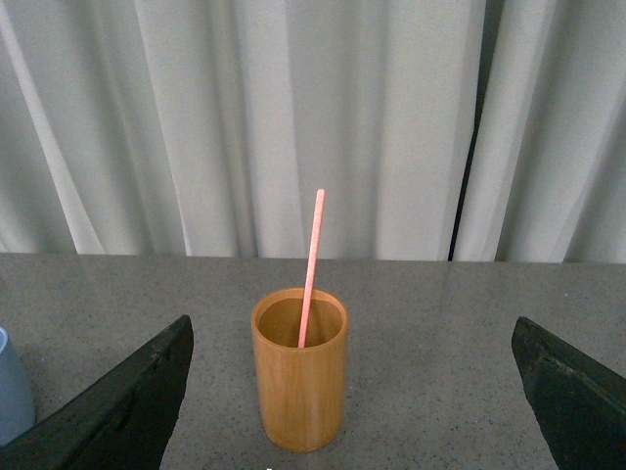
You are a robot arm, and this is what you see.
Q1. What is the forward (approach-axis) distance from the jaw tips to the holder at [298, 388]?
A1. 133 mm.

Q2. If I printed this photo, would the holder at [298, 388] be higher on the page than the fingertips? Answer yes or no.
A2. No.

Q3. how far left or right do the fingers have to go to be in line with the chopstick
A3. About 12 mm to the left, I think.

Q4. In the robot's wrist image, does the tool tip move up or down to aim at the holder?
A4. That's a move down.

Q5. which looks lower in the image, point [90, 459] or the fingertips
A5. Point [90, 459] is lower in the image.

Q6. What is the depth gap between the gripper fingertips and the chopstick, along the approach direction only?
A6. Close to 216 mm.

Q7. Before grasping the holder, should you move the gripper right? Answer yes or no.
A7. no

